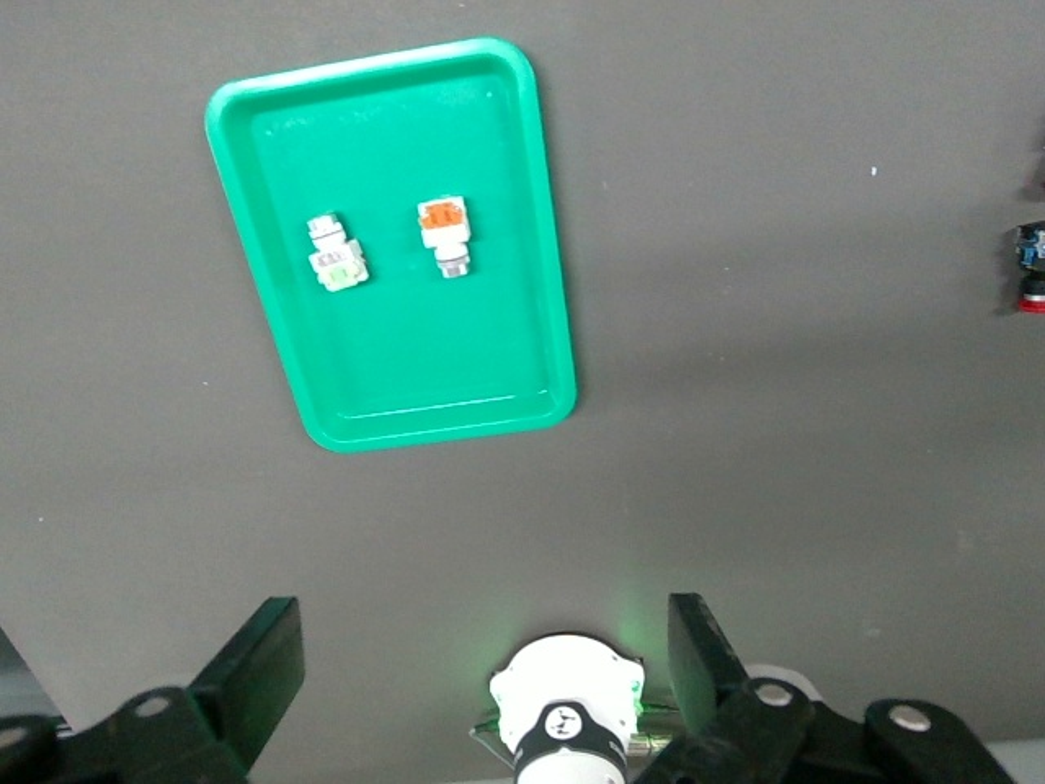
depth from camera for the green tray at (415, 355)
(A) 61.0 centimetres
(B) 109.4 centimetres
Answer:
A
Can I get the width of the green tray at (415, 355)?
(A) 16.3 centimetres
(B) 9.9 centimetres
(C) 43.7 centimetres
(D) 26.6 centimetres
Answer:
D
